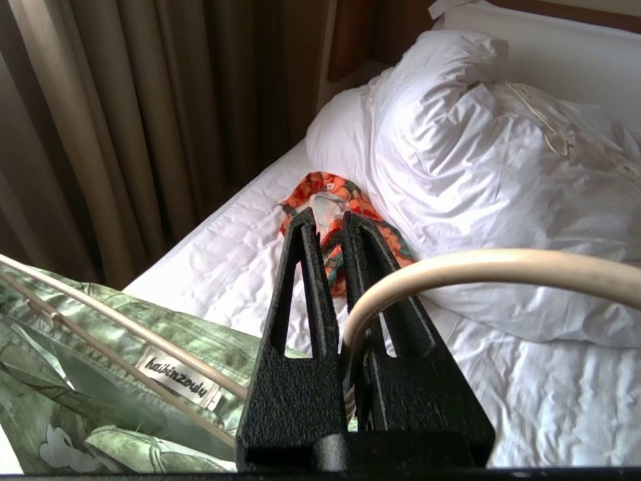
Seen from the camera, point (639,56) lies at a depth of 111 cm.
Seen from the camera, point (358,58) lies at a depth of 159 cm.
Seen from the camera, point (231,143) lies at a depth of 205 cm.
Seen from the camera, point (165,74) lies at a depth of 160 cm.
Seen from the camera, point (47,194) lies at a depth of 160 cm.
